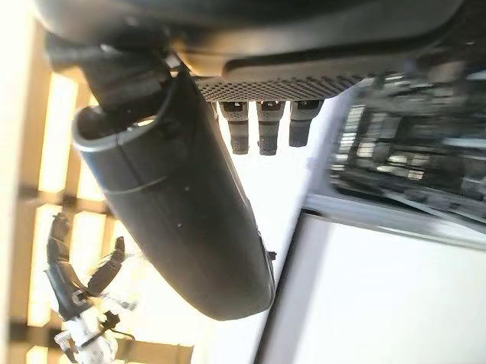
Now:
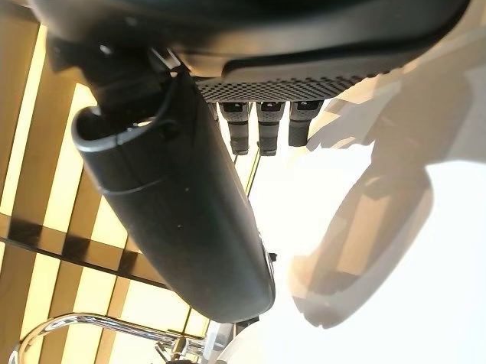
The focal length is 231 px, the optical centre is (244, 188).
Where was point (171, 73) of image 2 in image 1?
on the gripper
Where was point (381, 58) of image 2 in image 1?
on the gripper
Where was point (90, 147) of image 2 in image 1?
on the gripper
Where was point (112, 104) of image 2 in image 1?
on the gripper
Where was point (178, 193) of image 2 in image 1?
on the gripper
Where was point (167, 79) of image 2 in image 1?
on the gripper
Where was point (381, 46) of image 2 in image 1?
on the gripper
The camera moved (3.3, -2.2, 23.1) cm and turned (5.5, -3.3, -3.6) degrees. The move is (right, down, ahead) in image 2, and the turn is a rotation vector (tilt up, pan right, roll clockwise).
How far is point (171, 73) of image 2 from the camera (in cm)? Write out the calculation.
In image 1: it moves with the camera, so can't triangulate
Depth by eye ≈ 4.9 cm
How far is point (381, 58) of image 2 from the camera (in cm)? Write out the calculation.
In image 1: it moves with the camera, so can't triangulate
Depth by eye ≈ 4.9 cm
